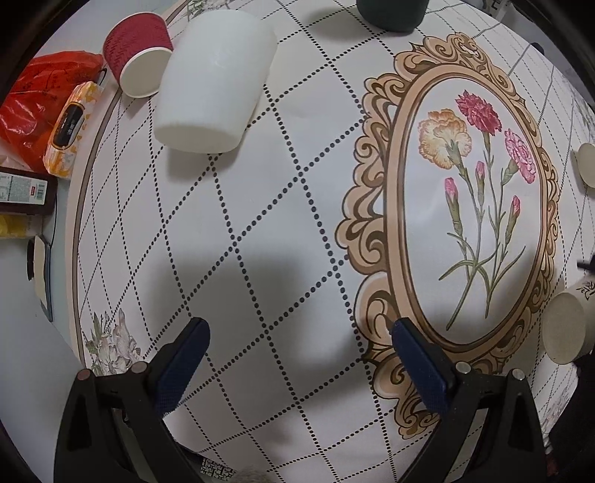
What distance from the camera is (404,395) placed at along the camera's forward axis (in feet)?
0.82

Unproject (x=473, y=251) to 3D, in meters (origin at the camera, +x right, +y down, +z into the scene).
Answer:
(0.230, 0.000, 0.235)

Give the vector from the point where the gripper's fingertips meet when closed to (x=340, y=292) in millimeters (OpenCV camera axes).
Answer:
(50, 14, 135)

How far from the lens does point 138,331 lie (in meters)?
0.32

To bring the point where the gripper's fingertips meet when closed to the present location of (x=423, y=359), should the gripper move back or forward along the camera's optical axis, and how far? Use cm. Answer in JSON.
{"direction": "back", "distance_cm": 5.0}

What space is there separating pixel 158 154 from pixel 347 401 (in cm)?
48.2

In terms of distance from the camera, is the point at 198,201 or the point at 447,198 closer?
the point at 447,198

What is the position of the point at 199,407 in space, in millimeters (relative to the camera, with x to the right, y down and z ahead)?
(-174, 272, 301)

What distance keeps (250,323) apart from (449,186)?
315mm

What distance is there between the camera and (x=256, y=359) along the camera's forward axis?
0.927 feet

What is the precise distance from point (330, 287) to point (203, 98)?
0.25m

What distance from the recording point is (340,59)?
256 millimetres

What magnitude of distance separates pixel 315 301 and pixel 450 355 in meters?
0.21

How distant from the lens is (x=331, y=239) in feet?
0.87

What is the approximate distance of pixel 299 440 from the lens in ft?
0.90

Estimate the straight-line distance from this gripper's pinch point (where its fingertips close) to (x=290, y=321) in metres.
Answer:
0.15

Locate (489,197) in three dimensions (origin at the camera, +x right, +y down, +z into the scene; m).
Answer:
(0.264, -0.075, 0.228)

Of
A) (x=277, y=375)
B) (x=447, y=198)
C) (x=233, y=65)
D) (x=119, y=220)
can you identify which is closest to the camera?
(x=233, y=65)

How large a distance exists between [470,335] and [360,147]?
0.978 feet

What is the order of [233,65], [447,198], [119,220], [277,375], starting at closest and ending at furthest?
[233,65] < [447,198] < [277,375] < [119,220]

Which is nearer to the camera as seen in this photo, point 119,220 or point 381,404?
point 381,404

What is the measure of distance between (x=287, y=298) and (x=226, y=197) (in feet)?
0.50

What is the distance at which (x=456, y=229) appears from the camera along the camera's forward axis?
9.46 inches

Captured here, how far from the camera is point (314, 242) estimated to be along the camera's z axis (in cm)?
26.9

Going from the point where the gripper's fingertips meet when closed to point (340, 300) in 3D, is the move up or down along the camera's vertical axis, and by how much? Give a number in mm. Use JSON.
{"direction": "down", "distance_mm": 24}

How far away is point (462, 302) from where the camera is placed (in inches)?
9.38
